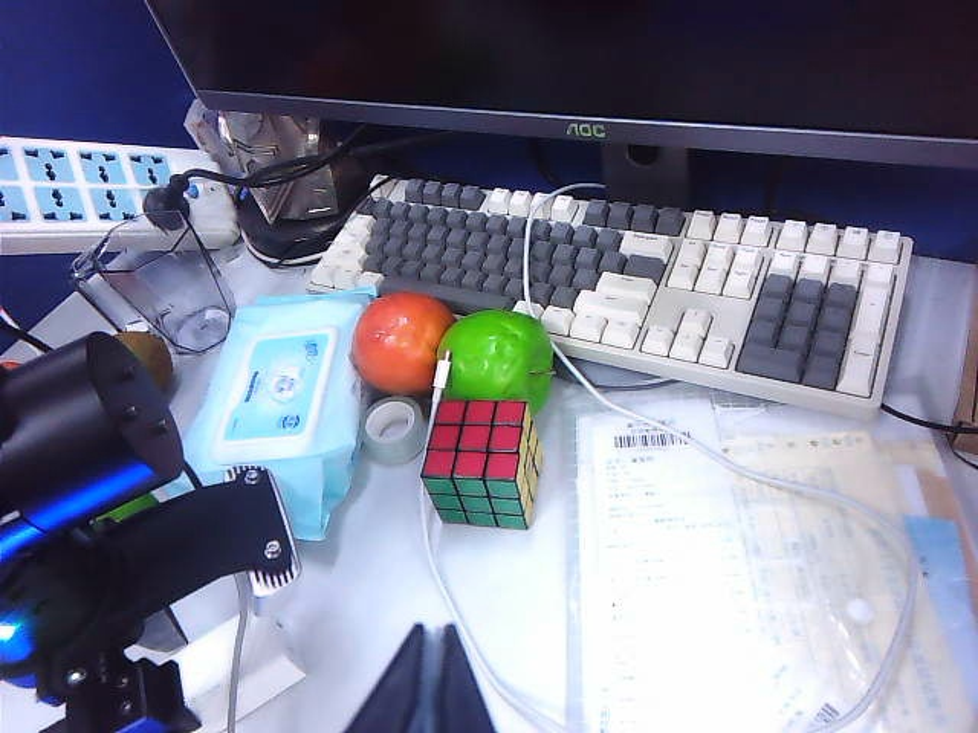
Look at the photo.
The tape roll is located 408 mm from the end effector's fingertips.
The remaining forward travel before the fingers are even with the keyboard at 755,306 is 357 mm.
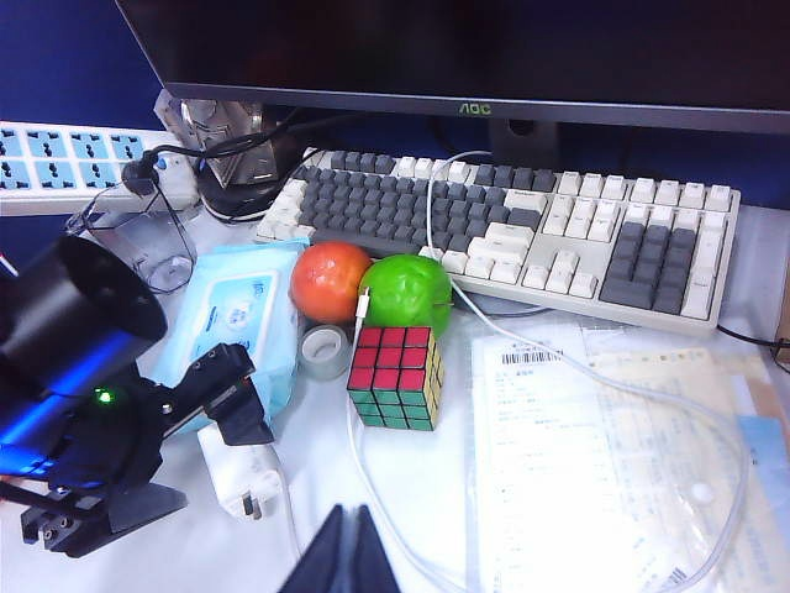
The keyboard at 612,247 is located 423 mm from the end effector's fingertips.
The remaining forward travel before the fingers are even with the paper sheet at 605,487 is 190 mm.
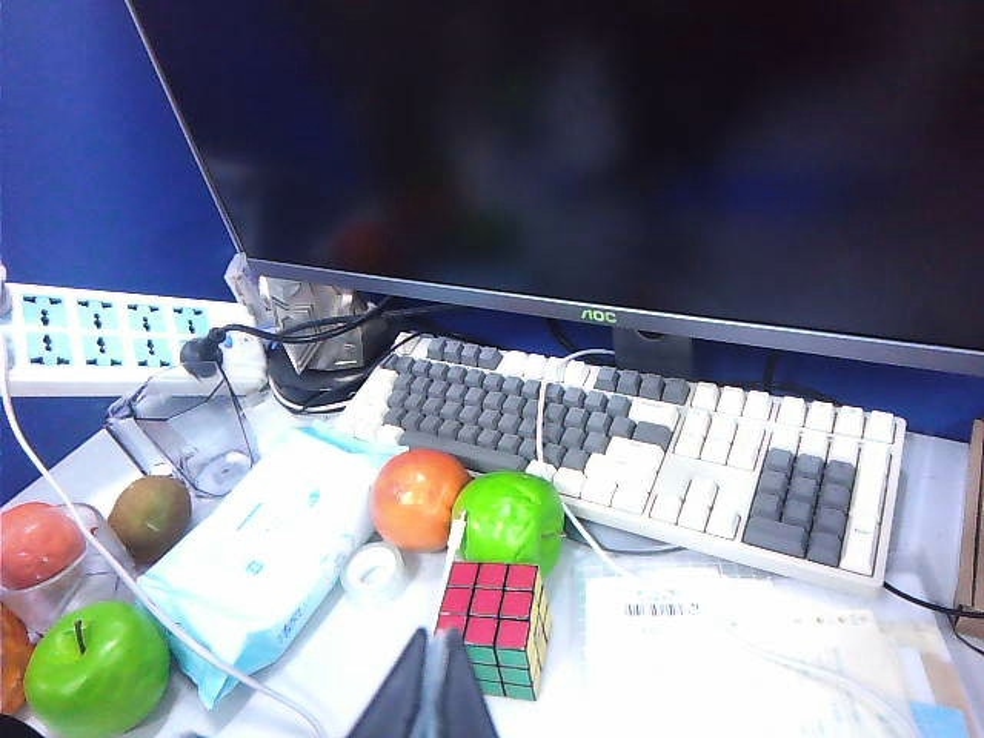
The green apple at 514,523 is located 370 mm from the end effector's fingertips.
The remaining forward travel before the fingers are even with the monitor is 285 mm.
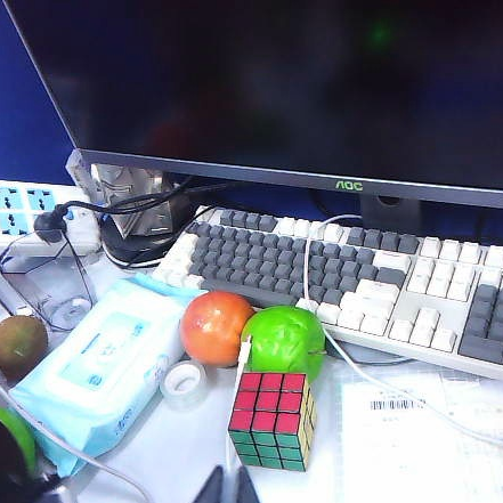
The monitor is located 319 mm from the end effector's fingertips.
